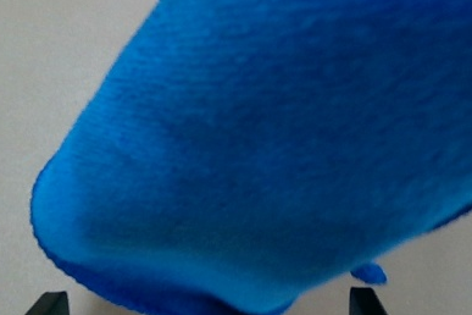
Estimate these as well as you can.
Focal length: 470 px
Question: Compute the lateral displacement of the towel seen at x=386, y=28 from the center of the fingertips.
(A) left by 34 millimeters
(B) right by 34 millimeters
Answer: (B) right by 34 millimeters

